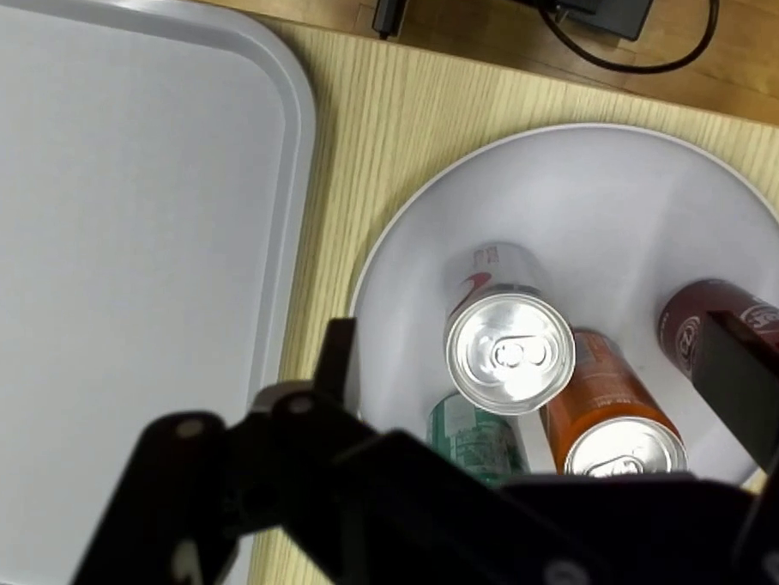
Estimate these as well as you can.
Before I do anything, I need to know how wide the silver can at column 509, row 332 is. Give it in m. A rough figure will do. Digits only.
0.05
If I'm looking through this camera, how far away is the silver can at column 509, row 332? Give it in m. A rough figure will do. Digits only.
0.27
